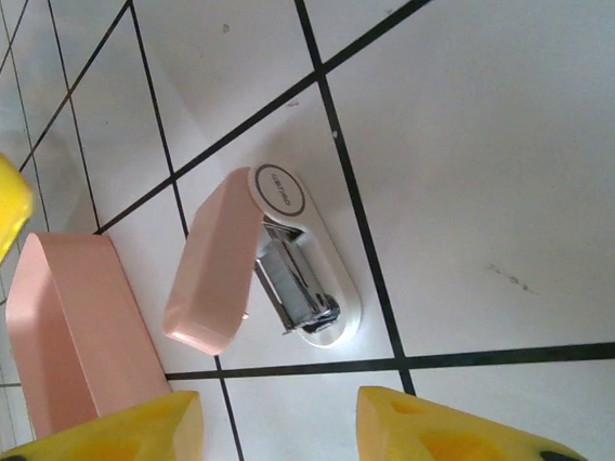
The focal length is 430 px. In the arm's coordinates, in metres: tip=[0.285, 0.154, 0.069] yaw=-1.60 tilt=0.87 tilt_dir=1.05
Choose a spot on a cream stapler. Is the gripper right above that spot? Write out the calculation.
Cream stapler: pixel (260, 224)
Spot straight below the gripper: (412, 348)
Offset right in the picture ≈ -0.035 m
Offset up in the picture ≈ 0.039 m
Picture right, in the arm's axes = (cos(yaw), sin(yaw)) = (cos(-1.60), sin(-1.60)) = (-0.029, -1.000)
Picture up, in the arm's axes = (-sin(yaw), cos(yaw)) = (1.000, -0.029)
Move = offset right × picture right + offset up × picture up = -0.035 × (-0.029, -1.000) + 0.039 × (1.000, -0.029) = (0.040, 0.034) m
Target = tip + move = (0.285, 0.154) + (0.040, 0.034) = (0.325, 0.188) m
Length of the move = √(0.040² + 0.034²) = 0.052 m
Lined up (within 0.02 m)? 0.052 ≥ 0.02, so no
